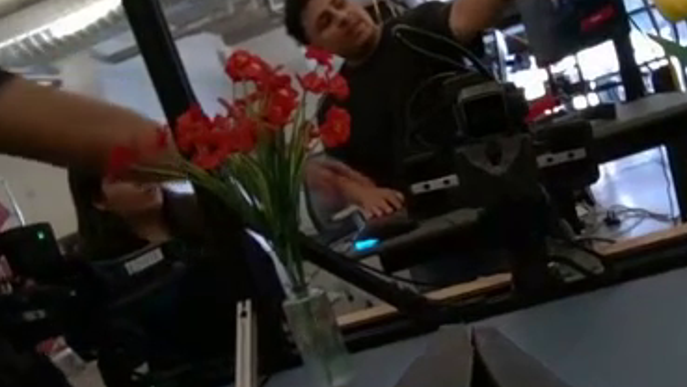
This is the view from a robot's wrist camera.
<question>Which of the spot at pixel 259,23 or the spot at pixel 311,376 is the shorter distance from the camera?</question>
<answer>It's the spot at pixel 311,376.</answer>
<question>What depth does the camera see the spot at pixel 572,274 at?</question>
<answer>It's about 72.7 cm away.</answer>
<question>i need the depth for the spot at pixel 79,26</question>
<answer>I'd say 496.8 cm.</answer>
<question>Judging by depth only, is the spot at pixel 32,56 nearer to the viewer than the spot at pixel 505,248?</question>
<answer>No.</answer>
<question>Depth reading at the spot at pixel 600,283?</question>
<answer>70.3 cm from the camera.</answer>
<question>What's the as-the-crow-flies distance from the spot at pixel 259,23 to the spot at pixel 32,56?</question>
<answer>approx 175.8 cm</answer>
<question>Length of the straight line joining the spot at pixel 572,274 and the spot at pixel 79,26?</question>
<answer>I get 499.8 cm.</answer>
